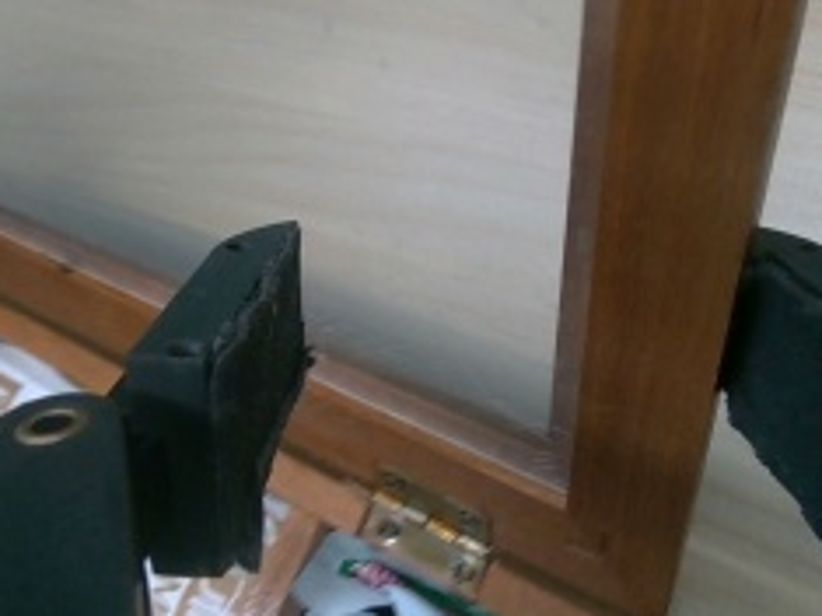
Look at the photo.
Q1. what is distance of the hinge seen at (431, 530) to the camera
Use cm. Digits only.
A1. 13.7

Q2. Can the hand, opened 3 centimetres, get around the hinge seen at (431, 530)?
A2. Yep

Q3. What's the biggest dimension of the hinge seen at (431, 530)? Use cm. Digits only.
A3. 2.4

